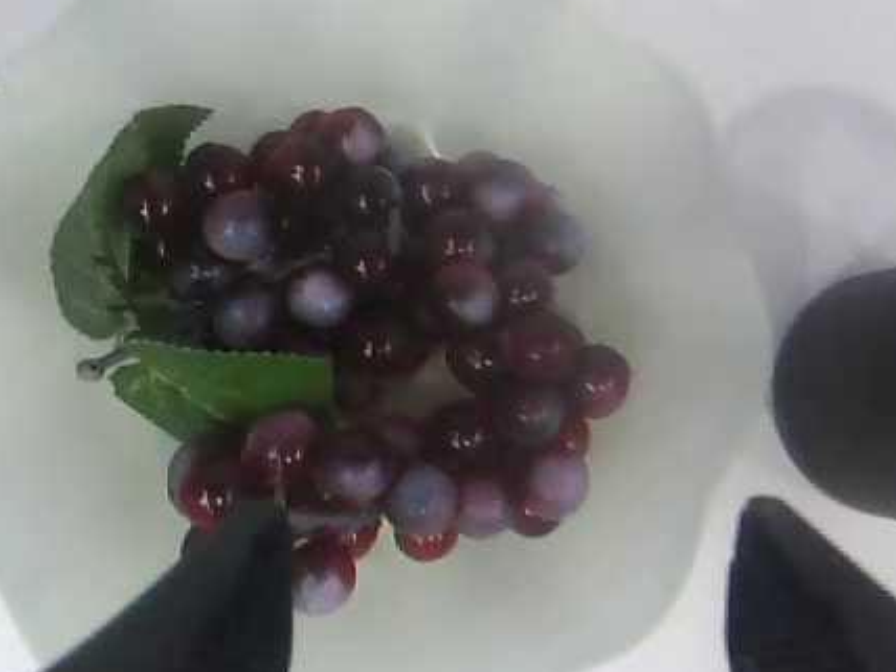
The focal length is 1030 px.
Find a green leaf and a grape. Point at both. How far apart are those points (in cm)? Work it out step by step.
Green leaf: pixel (187, 390), depth ~ 25.0 cm
Grape: pixel (237, 229), depth ~ 25.7 cm
Difference across the image ~ 4.1 cm
Depth difference = 25.7 - 25.0 = 0.7 cm
Distance = sqrt(difference across the image**2 + depth difference**2) = sqrt(4.1**2 + 0.7**2) = 4.2 cm
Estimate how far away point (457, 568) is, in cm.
29.1
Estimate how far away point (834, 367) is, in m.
0.287
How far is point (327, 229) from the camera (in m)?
0.268
